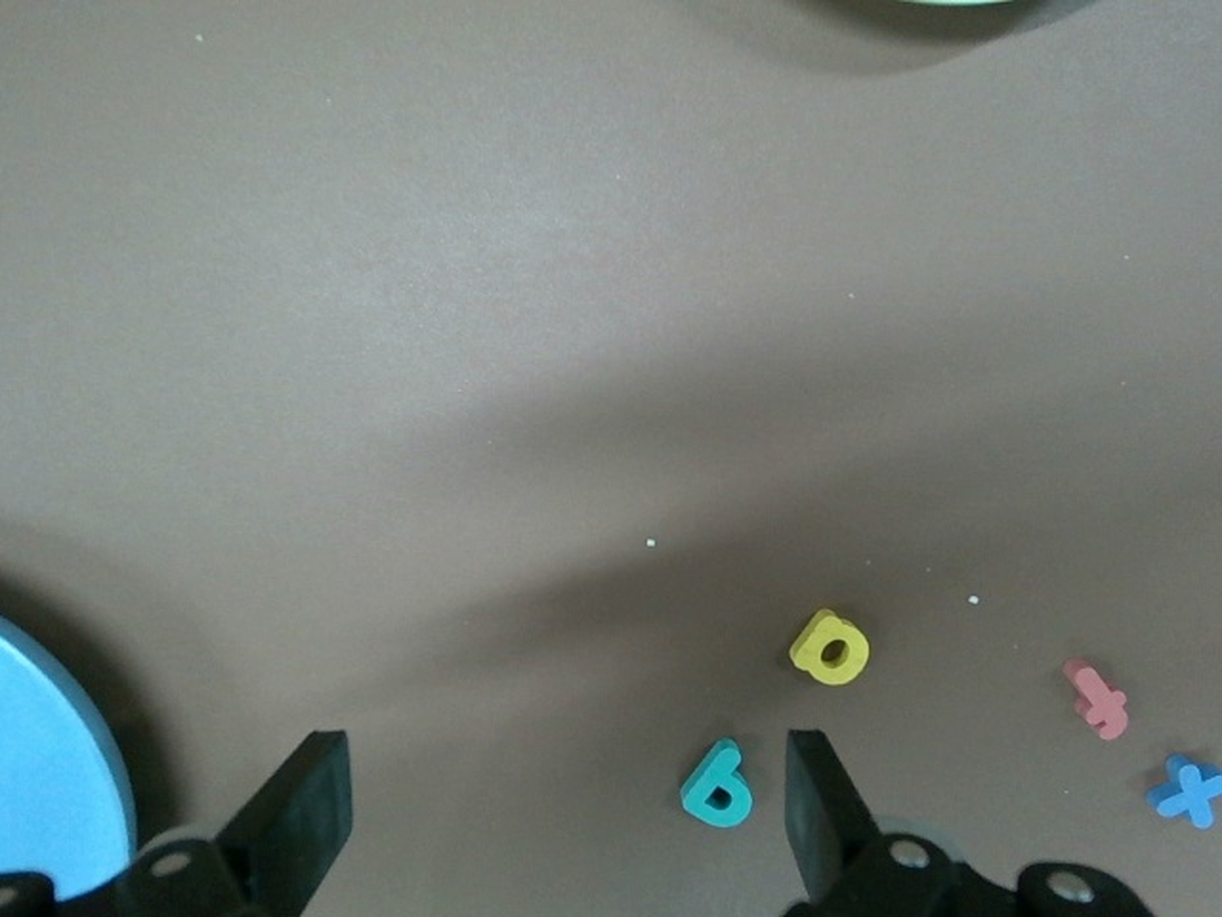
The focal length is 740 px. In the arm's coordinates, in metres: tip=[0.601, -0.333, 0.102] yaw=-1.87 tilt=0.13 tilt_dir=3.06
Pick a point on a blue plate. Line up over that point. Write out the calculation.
Blue plate: pixel (65, 788)
Spot straight below the gripper: (580, 574)
Gap right in the image ≈ -0.190 m
Gap up in the image ≈ -0.072 m
Image right, in the arm's axes = (cos(yaw), sin(yaw)) = (cos(-1.87), sin(-1.87)) = (-0.295, -0.956)
Image up, in the arm's axes = (-sin(yaw), cos(yaw)) = (0.956, -0.295)
Move = gap right · image right + gap up · image up = -0.190 · (-0.295, -0.956) + (-0.072) · (0.956, -0.295) = (-0.013, 0.203) m
Goal = tip + move = (0.601, -0.333) + (-0.013, 0.203) = (0.588, -0.130) m
Length of the move = √((-0.013)² + 0.203²) = 0.203 m
Lined up before the move (within 0.02 m)? 0.203 ≥ 0.02, so no
